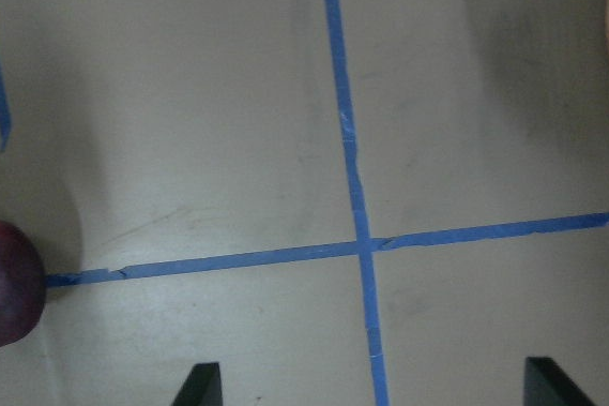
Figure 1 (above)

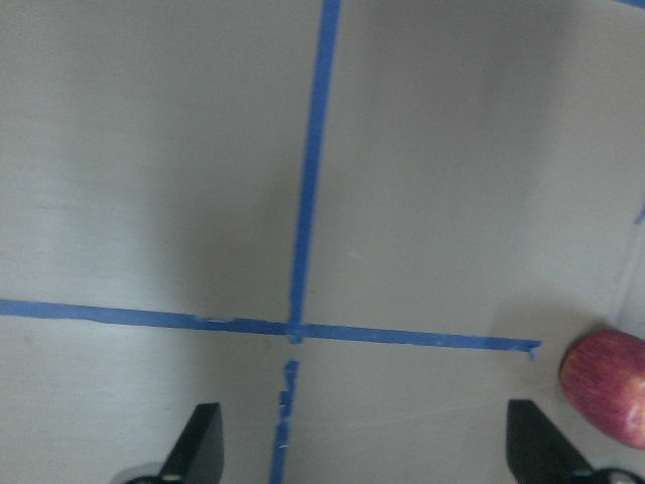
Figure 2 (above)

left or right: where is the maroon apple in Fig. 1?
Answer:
Left.
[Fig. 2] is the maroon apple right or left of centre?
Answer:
Right.
